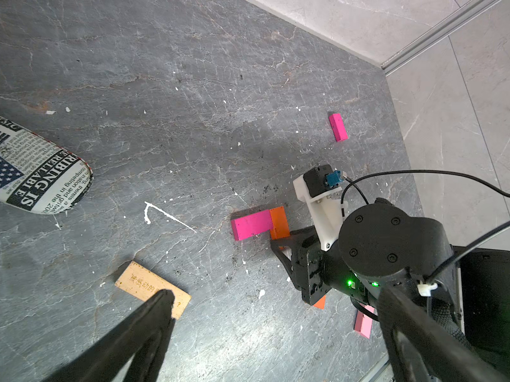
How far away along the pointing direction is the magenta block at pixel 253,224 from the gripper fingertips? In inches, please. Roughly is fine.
Around 7 in to go.
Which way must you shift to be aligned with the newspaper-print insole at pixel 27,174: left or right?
Left, no doubt.
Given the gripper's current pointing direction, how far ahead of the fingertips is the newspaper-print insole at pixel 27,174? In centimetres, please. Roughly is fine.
About 10 cm, forward only.
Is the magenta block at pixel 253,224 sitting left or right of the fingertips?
Left, judging by the image.
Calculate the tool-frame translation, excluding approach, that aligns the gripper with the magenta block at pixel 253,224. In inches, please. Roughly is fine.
Go 1 in left and 4 in down.
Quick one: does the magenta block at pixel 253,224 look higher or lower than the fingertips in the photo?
In the photo, the magenta block at pixel 253,224 appears higher than the fingertips.
